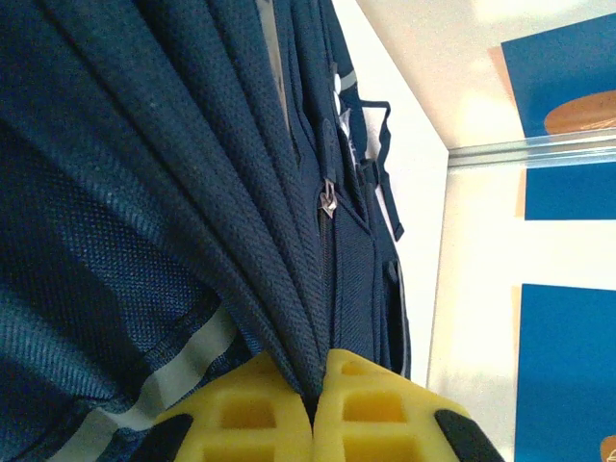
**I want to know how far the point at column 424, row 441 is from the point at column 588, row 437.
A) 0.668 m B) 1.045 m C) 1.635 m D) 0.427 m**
A)

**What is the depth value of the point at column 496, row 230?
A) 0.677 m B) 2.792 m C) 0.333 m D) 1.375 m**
A)

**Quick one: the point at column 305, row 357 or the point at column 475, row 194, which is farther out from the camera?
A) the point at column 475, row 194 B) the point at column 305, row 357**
A)

